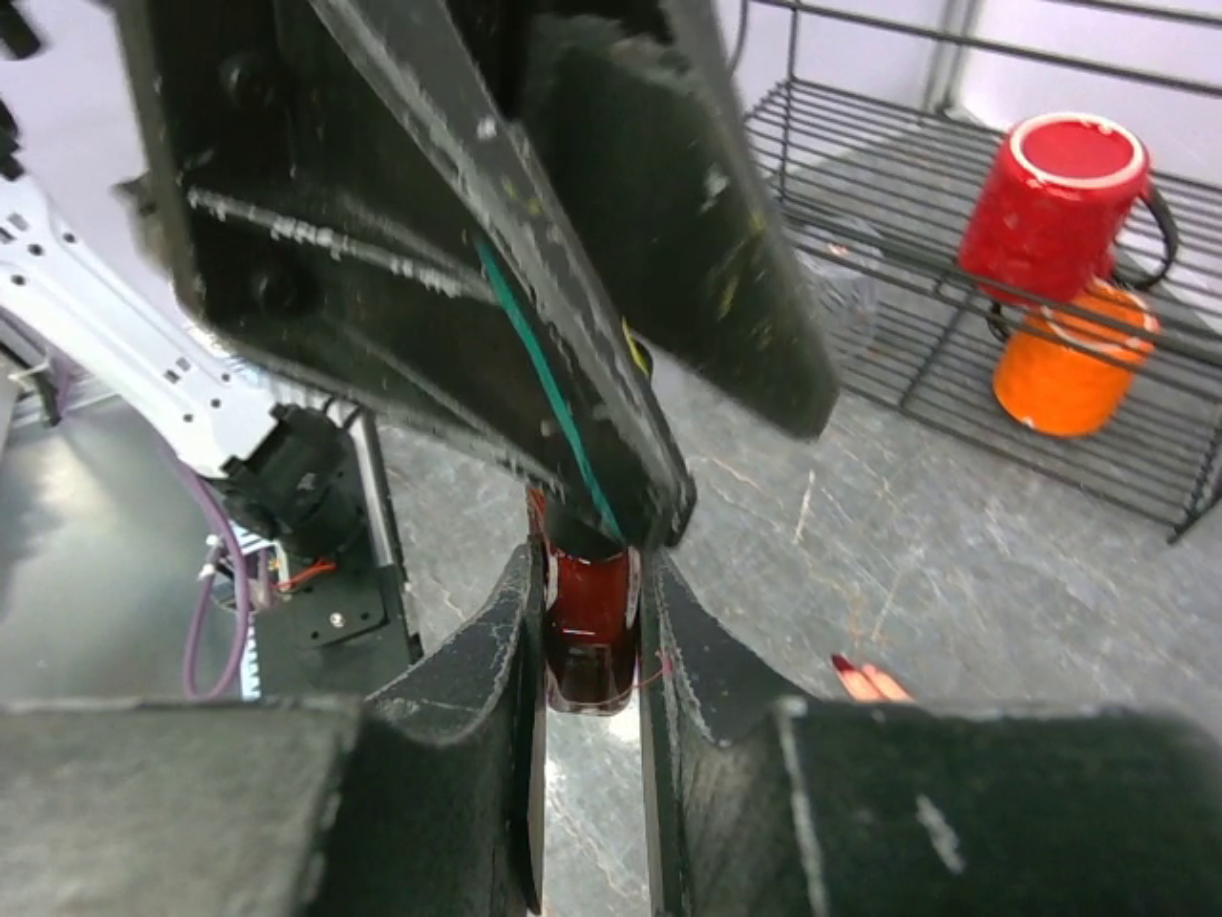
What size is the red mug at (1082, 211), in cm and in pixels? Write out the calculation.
Actual size ≈ 11.7 cm
Opposite edges: (988, 180), (1176, 242)
Size in pixels = √((1176 - 988)² + (242 - 180)²) = 198 px
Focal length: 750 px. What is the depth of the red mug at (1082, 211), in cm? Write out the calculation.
Depth = focal length · actual size / size in pixels = 750 · 11.7 / 198 = 44.3 cm
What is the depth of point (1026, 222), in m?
0.447
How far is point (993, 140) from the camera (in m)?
0.796
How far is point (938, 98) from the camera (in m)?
0.856
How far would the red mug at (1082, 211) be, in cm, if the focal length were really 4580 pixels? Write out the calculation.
Depth = focal length · actual size / size in pixels = 4580 · 11.7 / 198 = 270.6 cm
